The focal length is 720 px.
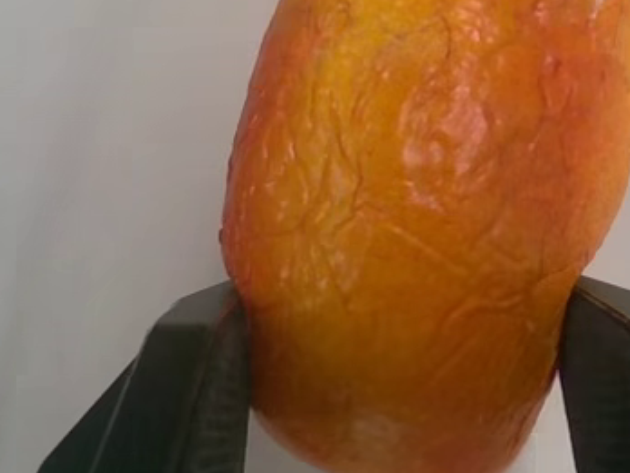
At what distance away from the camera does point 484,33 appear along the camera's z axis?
0.250 feet

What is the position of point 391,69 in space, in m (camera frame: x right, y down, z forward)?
(0.008, -0.018, 0.077)

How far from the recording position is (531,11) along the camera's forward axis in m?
0.077

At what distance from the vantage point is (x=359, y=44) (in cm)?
7.9

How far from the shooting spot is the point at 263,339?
0.280 feet

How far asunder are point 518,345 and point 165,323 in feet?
0.131

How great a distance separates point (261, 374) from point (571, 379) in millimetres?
39

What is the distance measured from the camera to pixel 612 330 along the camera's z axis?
2.99 inches

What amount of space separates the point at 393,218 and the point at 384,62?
17mm

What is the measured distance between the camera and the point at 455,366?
0.264 feet

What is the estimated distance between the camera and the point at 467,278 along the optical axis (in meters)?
0.078

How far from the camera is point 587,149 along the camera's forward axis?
8.0 centimetres

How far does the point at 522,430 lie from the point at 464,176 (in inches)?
1.35

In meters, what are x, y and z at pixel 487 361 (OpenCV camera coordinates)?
(0.020, 0.014, 0.081)

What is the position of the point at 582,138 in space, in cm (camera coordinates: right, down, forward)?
(3.0, -1.1, 7.9)

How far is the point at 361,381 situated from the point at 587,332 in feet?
0.089

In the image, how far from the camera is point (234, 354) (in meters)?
0.079

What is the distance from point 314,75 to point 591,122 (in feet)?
0.105
